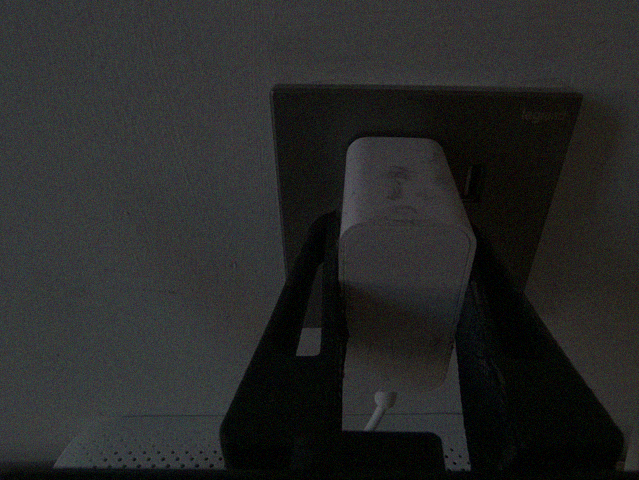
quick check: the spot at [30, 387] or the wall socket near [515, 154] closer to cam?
The wall socket near [515, 154]

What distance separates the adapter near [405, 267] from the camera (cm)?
9.7 centimeters

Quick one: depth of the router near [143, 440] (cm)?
20.9 centimeters

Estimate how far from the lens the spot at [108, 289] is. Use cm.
17.6 centimeters

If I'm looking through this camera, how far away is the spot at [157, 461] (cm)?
20.1 centimeters

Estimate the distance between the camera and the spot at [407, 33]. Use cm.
12.1 centimeters

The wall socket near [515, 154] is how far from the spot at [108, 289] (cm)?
15.7 centimeters

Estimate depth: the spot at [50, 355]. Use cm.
19.7 centimeters

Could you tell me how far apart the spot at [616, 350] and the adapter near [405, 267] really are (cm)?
15.5 centimeters

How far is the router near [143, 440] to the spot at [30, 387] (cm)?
5.7 centimeters

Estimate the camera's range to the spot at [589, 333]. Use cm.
18.1 centimeters

